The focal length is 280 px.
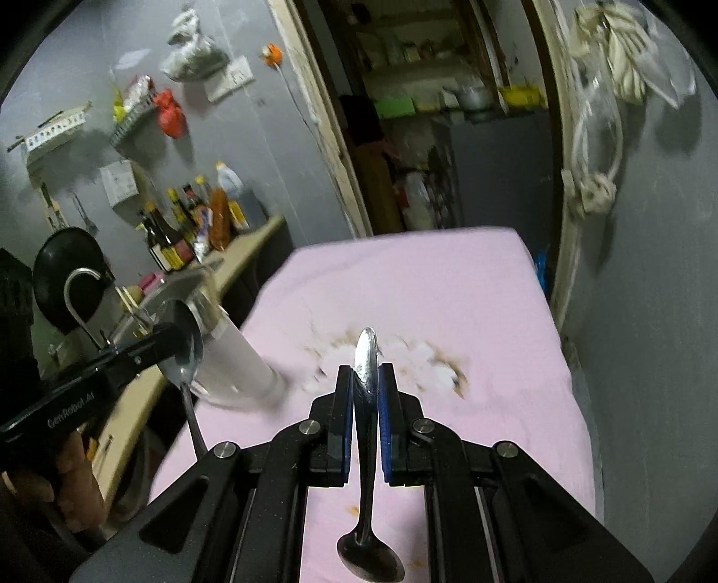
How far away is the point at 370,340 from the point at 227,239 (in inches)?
31.72

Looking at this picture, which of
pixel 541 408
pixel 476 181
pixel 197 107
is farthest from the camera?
pixel 476 181

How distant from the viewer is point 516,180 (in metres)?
0.932

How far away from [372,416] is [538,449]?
19.2cm

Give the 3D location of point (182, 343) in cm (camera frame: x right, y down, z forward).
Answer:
(-11.5, 2.6, 15.0)

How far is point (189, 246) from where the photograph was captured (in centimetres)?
79.9

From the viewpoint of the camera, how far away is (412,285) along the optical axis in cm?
40.1

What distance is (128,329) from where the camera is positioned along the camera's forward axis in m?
0.640

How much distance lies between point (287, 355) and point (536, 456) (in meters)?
0.323

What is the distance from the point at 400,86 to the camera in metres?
1.460

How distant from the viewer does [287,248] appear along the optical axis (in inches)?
36.95

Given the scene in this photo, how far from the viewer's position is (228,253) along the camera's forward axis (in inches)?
29.32

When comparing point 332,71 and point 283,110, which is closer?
point 283,110

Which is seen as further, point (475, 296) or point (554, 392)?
point (475, 296)

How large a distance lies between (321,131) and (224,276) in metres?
0.470

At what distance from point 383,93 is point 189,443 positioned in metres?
2.081

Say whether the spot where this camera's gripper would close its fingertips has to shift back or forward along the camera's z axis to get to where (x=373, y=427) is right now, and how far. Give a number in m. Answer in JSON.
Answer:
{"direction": "back", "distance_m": 0.024}

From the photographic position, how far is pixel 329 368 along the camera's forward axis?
33.0cm

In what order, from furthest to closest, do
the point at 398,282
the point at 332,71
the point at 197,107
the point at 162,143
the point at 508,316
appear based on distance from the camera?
the point at 332,71
the point at 162,143
the point at 197,107
the point at 398,282
the point at 508,316

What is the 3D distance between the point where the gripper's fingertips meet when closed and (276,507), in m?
0.087

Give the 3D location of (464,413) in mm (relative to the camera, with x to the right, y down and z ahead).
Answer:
(99, 106, 237)

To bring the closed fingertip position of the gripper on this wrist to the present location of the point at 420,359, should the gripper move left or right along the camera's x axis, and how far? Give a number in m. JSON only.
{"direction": "right", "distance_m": 0.066}

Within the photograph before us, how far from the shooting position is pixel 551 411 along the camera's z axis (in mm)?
205

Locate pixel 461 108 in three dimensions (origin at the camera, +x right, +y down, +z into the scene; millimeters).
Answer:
(506, -983, 1073)

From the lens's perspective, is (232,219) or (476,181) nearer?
(232,219)

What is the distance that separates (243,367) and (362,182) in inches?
29.04

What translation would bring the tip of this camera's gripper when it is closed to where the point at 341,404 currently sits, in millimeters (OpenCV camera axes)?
(-8, -3, -42)
